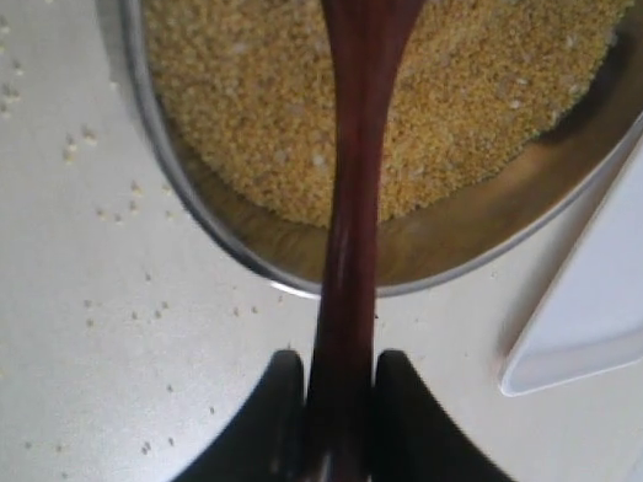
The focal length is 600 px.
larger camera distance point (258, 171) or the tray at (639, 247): the tray at (639, 247)
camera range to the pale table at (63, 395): 19.2 cm
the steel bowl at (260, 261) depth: 11.1 cm
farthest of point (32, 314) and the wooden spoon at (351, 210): point (32, 314)
